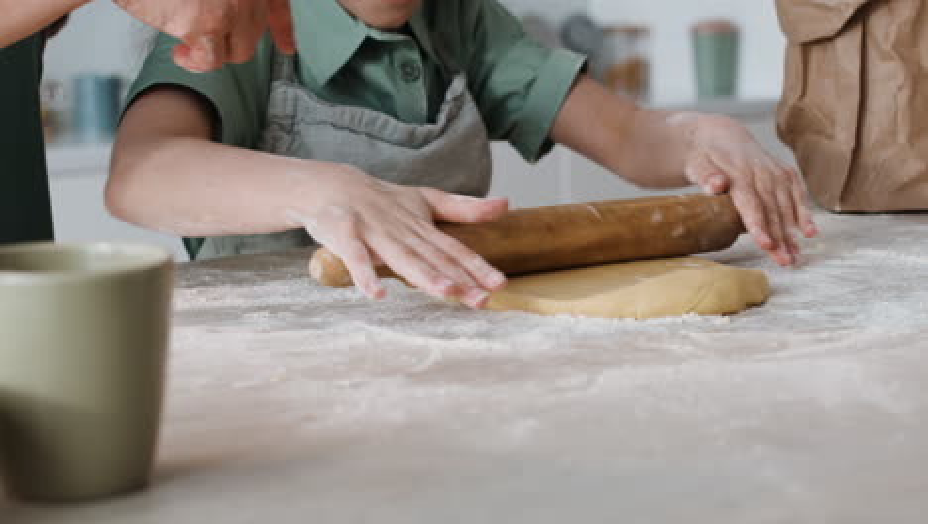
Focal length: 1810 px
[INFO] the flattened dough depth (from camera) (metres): 1.36
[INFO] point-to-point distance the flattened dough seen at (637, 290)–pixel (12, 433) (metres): 0.50
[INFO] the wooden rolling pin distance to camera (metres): 1.46
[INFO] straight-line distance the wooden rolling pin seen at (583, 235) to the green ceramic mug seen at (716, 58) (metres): 1.57
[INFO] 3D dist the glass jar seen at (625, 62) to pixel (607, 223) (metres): 1.58
